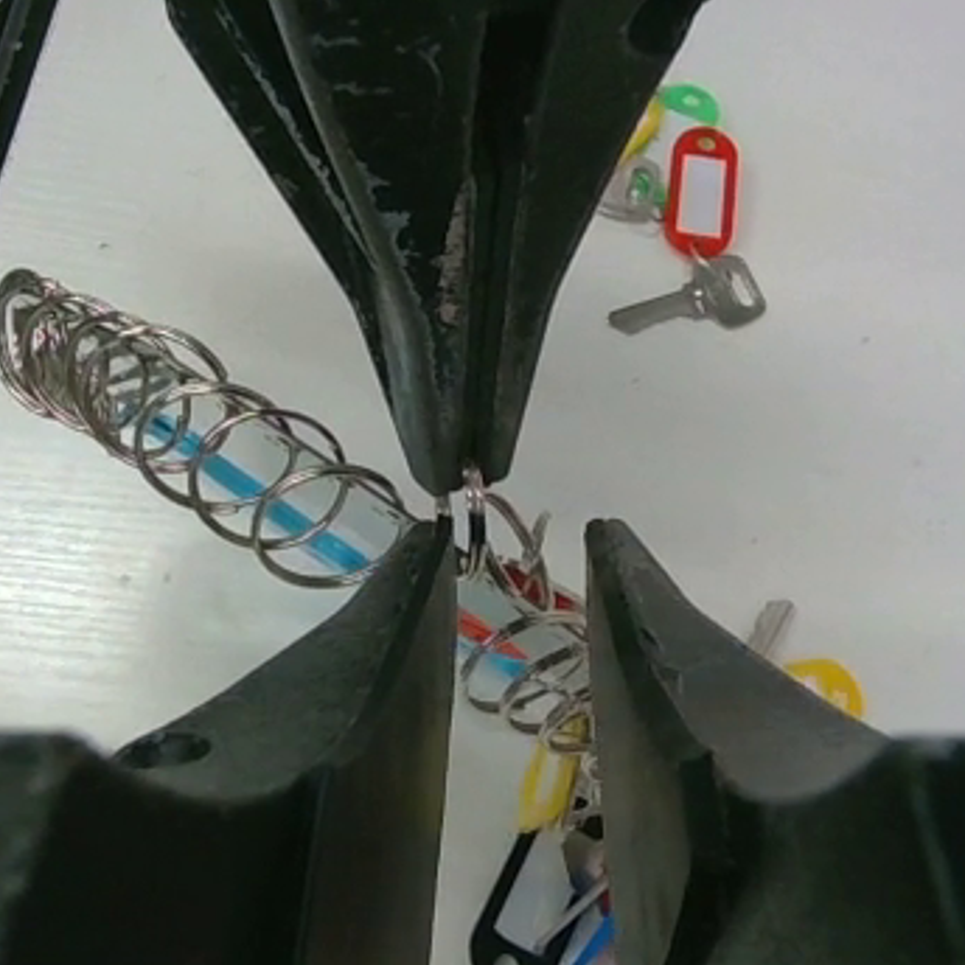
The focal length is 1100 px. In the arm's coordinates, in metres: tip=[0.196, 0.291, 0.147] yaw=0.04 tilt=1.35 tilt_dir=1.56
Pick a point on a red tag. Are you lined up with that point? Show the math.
Red tag: pixel (699, 189)
Spot straight below the gripper: (399, 724)
Error right in the picture ≈ 0.087 m
Error up in the picture ≈ 0.172 m
Picture right, in the arm's axes = (cos(yaw), sin(yaw)) = (cos(0.04), sin(0.04)) = (0.999, 0.040)
Picture up, in the arm's axes = (-sin(yaw), cos(yaw)) = (-0.040, 0.999)
Move = error right × picture right + error up × picture up = 0.087 × (0.999, 0.040) + 0.172 × (-0.040, 0.999) = (0.080, 0.175) m
Target = tip + move = (0.196, 0.291) + (0.080, 0.175) = (0.276, 0.466) m
Distance to move = √(0.080² + 0.175²) = 0.192 m
Lined up (within 0.02 m)? 0.192 ≥ 0.02, so no
